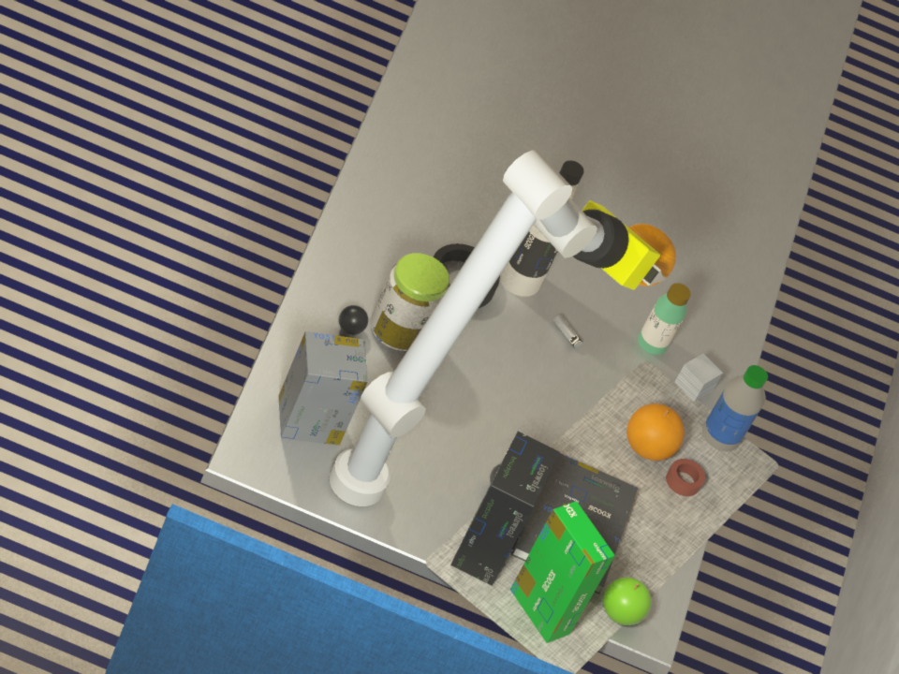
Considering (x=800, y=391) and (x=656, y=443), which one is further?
(x=800, y=391)

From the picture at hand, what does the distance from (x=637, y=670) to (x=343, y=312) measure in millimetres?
917

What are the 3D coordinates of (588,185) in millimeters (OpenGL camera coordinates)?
(199, 217, -4511)

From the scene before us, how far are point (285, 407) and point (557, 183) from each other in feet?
1.881

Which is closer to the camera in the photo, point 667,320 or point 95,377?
point 667,320

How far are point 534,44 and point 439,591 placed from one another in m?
0.836

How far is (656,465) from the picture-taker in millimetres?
4206

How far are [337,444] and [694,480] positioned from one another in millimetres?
496

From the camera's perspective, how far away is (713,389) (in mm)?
4322

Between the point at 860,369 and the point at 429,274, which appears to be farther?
the point at 860,369

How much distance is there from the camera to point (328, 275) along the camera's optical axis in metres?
4.248

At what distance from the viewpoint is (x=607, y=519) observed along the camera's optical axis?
13.440 feet

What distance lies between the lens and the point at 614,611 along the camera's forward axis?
3.981 m

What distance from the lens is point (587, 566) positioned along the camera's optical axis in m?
3.840

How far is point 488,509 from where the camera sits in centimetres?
389.8

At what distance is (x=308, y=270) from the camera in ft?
13.924

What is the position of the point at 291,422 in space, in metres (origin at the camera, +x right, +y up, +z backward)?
(-0.201, -0.109, -4.019)
